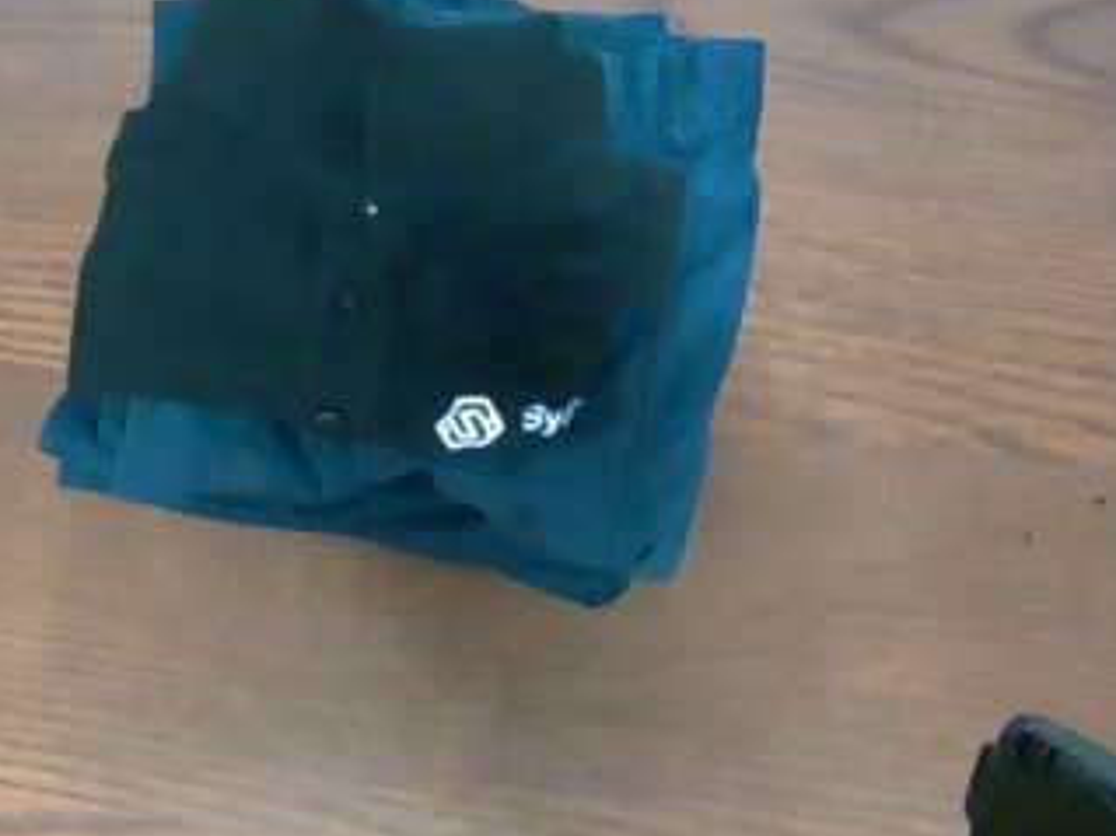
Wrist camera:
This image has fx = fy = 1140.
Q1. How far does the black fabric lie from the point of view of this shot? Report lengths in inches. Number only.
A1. 16.5

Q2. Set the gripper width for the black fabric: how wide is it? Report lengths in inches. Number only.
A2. 8.6

